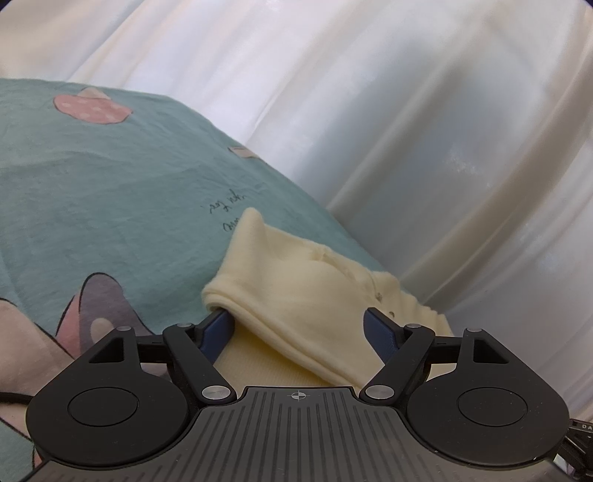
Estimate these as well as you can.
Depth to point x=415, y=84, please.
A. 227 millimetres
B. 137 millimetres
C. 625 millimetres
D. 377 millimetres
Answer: D.
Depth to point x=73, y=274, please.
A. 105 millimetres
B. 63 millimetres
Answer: A.
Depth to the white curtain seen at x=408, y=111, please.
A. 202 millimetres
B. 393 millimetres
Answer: B.
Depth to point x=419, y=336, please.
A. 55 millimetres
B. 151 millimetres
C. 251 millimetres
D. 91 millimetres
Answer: D.
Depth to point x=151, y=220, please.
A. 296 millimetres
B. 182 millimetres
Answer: B.
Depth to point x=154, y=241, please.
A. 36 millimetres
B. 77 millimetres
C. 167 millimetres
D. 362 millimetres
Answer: C.
